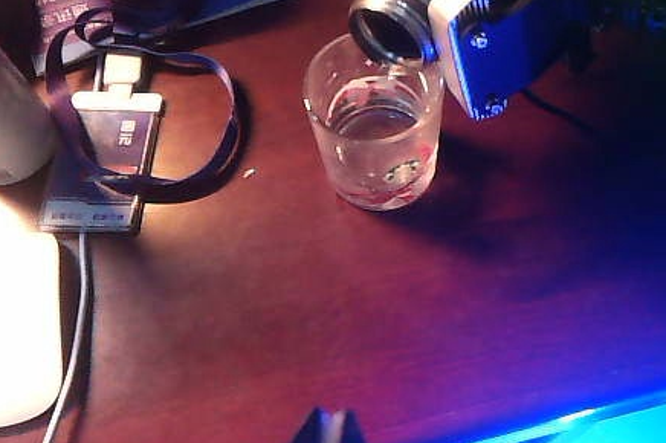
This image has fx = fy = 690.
If the camera image is displayed rotated a half-turn, which side, right or left, would the white mouse be on relative to the cup?
Right.
Listing them left to right as the camera sees them, which should I name first, the cup or the white mouse?
The white mouse.
Ranked by vertical place in the image, with rank 1 nearest the top edge, which of the cup or the white mouse has the lower-numbered rank?
The cup.
Scanning the photo from top to bottom, do you reach the white mouse after the cup?
Yes.
